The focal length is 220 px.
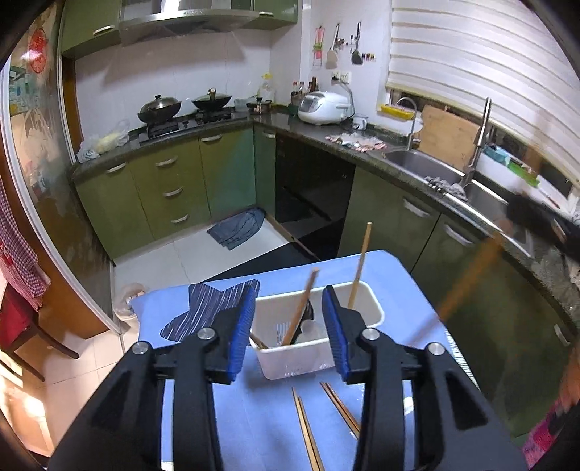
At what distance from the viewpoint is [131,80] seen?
1.045 metres

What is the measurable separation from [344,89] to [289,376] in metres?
1.650

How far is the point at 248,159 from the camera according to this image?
1545 millimetres

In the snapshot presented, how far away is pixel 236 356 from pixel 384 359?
0.053 m

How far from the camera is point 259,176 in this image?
1.629 m

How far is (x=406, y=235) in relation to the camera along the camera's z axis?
77.9 cm

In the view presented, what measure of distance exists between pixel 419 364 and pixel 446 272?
2.646 feet

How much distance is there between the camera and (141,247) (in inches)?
55.41

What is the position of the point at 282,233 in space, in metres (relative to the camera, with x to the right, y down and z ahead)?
(-0.041, -0.031, 1.669)

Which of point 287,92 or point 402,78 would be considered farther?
point 287,92

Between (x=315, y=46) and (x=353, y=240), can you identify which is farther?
(x=315, y=46)

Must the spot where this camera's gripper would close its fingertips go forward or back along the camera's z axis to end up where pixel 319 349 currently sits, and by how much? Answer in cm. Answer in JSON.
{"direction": "forward", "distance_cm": 8.7}

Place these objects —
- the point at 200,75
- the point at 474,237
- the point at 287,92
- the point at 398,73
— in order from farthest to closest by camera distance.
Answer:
the point at 287,92 > the point at 200,75 > the point at 398,73 > the point at 474,237

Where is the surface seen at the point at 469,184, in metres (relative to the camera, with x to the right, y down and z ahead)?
(0.851, -0.250, 0.761)

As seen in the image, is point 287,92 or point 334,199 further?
point 287,92

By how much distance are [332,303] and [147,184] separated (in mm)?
1463

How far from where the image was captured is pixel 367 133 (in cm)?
113.9

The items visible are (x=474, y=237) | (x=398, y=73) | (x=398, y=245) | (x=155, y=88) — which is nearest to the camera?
(x=474, y=237)

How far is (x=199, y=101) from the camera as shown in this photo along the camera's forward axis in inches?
49.73

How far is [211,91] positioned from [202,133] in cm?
30.9

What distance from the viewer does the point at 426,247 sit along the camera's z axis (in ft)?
2.339

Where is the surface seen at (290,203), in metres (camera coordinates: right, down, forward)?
(0.018, -0.218, 1.411)

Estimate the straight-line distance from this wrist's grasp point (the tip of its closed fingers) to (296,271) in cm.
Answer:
34.6

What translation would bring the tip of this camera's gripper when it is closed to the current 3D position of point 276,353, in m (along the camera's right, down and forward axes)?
(-0.011, 0.080, 0.069)

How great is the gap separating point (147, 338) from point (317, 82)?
185.3 centimetres

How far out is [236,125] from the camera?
1.332m

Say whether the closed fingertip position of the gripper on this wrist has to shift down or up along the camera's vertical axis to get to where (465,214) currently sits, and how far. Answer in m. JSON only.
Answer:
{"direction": "up", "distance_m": 0.109}
